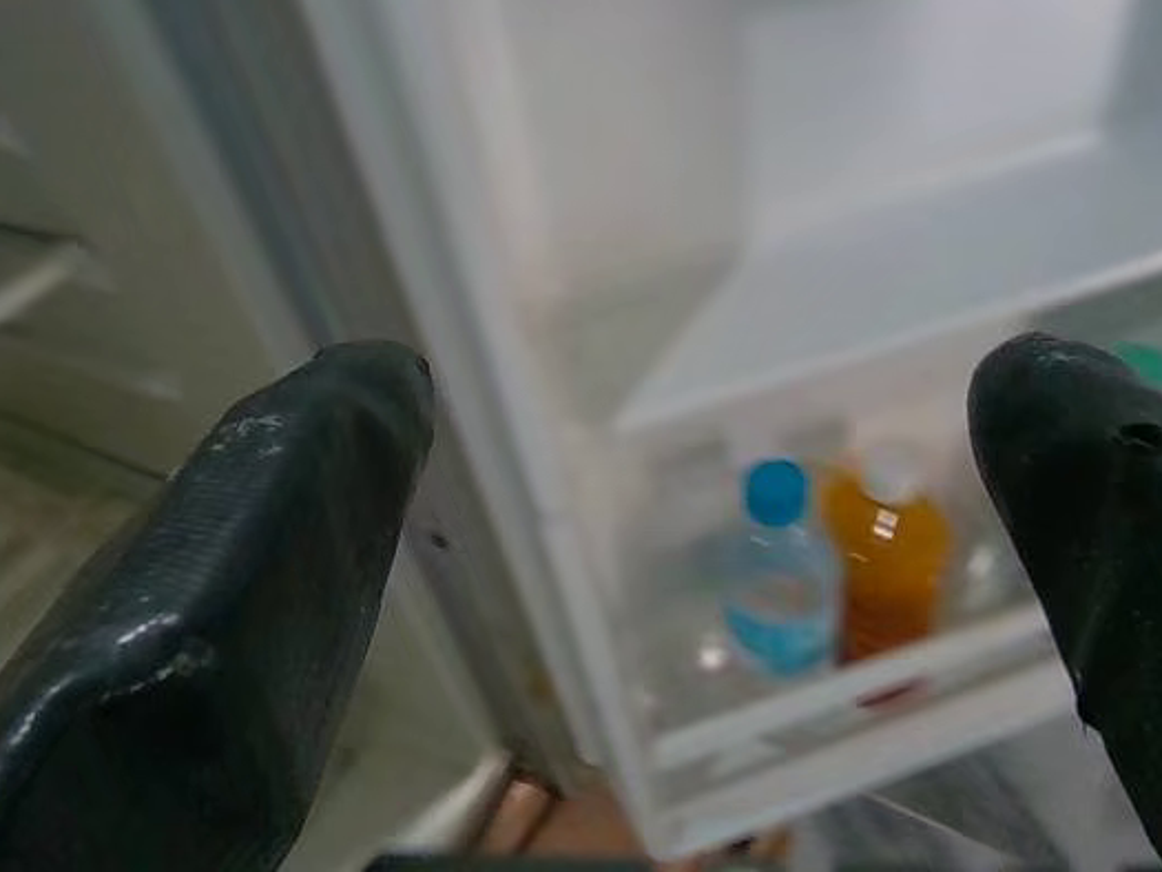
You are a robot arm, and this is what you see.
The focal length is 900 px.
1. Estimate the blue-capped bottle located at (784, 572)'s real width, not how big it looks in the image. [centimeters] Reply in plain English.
I'd say 5.5 cm.
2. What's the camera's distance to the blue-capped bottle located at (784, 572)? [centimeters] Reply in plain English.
Roughly 43.1 cm from the viewpoint.
